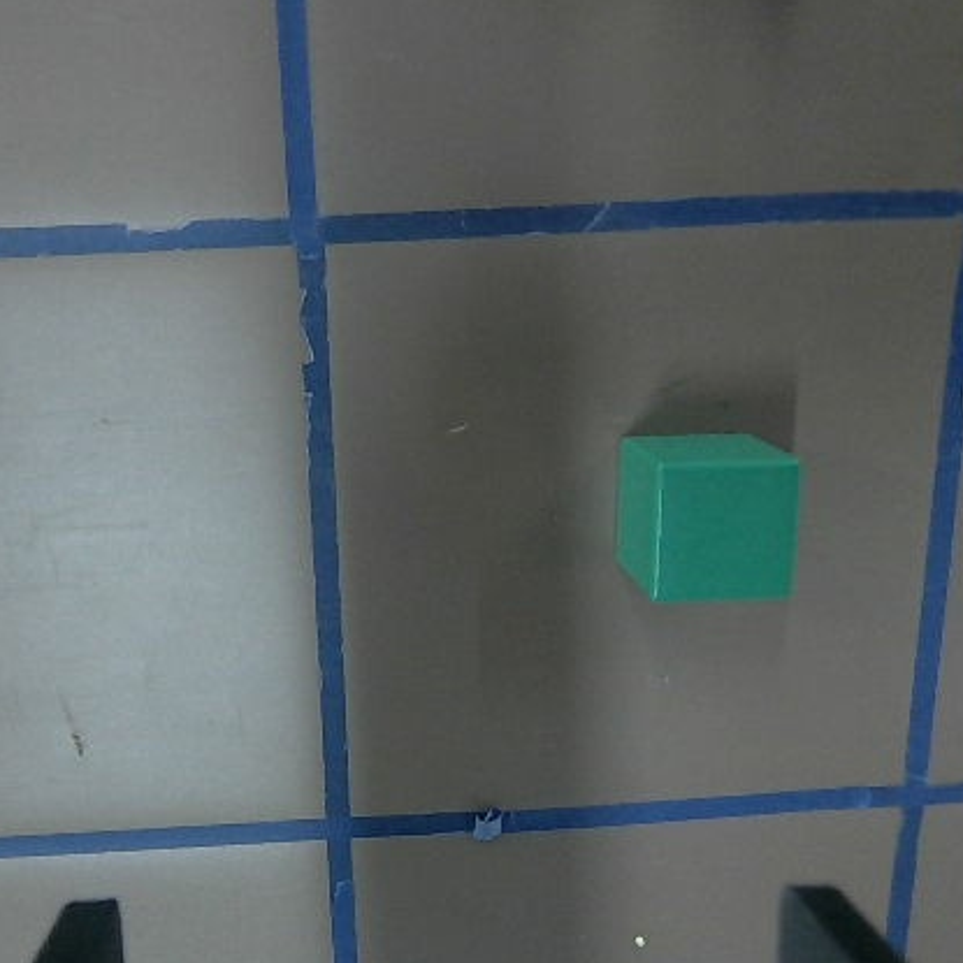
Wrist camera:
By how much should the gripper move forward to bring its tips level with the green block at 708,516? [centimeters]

21.5 cm

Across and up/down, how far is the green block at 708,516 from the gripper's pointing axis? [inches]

4.3 in right, 1.6 in up

